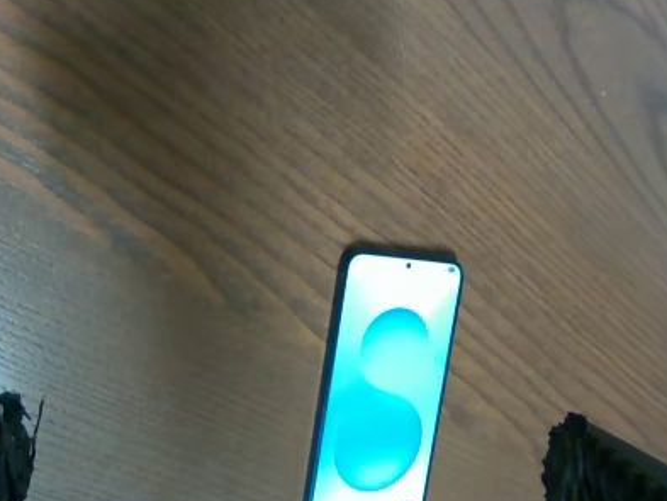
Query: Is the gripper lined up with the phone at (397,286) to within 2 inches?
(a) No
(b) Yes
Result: a
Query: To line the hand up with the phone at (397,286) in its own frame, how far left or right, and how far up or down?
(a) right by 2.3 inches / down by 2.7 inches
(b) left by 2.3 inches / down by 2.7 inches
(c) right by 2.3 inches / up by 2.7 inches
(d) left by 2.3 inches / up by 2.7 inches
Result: a
